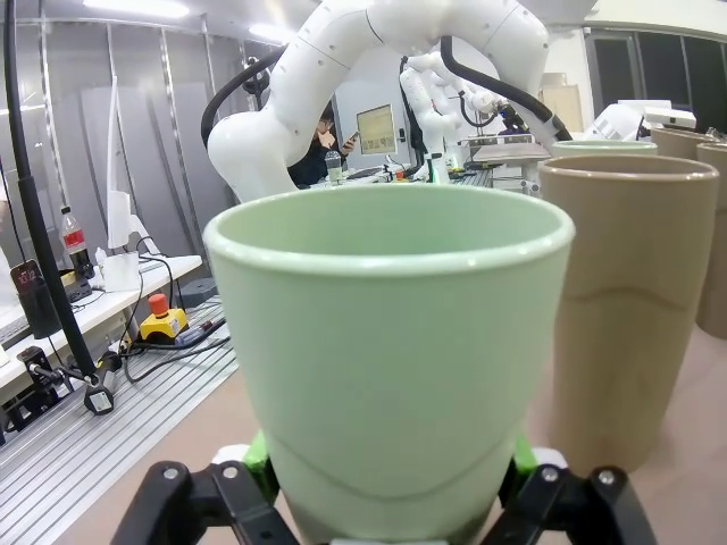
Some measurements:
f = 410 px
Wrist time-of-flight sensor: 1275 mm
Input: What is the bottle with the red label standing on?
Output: It's standing on the white desk at the left.
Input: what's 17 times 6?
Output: It's 102
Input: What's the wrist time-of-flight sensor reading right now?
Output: The wrist time-of-flight sensor reads 1275 mm.
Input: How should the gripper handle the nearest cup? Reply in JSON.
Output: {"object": "nearest cup", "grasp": "opposing fingers on the outer wall", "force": "gentle but firm", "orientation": "keep upright", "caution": "avoid knocking the neighbouring cups"}
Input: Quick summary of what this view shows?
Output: A wrist-level view of a robotics lab, with cups close to the gripper, white robot arms behind and a desk off to the left.
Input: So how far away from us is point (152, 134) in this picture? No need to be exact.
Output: ~3.3 meters
